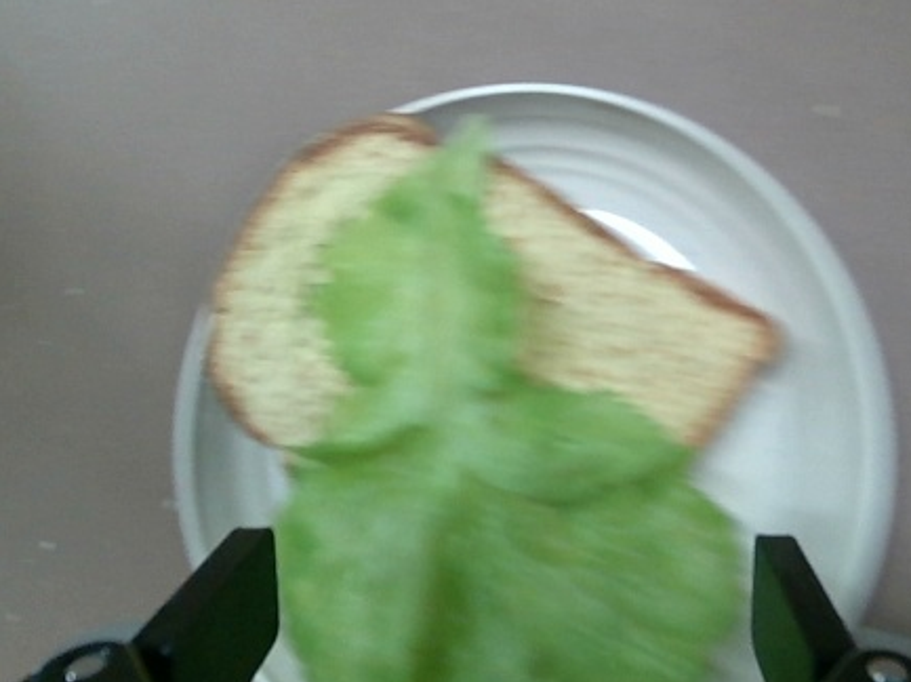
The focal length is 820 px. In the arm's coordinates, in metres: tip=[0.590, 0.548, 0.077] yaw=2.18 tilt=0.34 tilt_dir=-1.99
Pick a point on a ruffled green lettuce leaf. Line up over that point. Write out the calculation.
Ruffled green lettuce leaf: at (497, 548)
Where the gripper would land: (558, 524)
Error right in the image ≈ -0.014 m
Error up in the image ≈ -0.005 m
Image right, in the arm's axes = (cos(yaw), sin(yaw)) = (cos(2.18), sin(2.18)) = (-0.572, 0.820)
Image up, in the arm's axes = (-sin(yaw), cos(yaw)) = (-0.820, -0.572)
Move = error right × image right + error up × image up = -0.014 × (-0.572, 0.820) + (-0.005) × (-0.820, -0.572) = (0.012, -0.009) m
Target = tip + move = (0.590, 0.548) + (0.012, -0.009) = (0.602, 0.539) m
Length of the move = √(0.012² + (-0.009)²) = 0.015 m
Lined up already (within 0.02 m)? 0.015 < 0.02, so yes
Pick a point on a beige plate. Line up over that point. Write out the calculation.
Beige plate: at (825, 398)
Where the gripper would land: (558, 524)
Error right in the image ≈ 0.069 m
Error up in the image ≈ 0.030 m
Image right, in the arm's axes = (cos(yaw), sin(yaw)) = (cos(2.18), sin(2.18)) = (-0.572, 0.820)
Image up, in the arm's axes = (-sin(yaw), cos(yaw)) = (-0.820, -0.572)
Move = error right × image right + error up × image up = 0.069 × (-0.572, 0.820) + 0.030 × (-0.820, -0.572) = (-0.064, 0.039) m
Target = tip + move = (0.590, 0.548) + (-0.064, 0.039) = (0.526, 0.587) m
Length of the move = √((-0.064)² + 0.039²) = 0.075 m
Lined up already (within 0.02 m)? 0.075 ≥ 0.02, so no
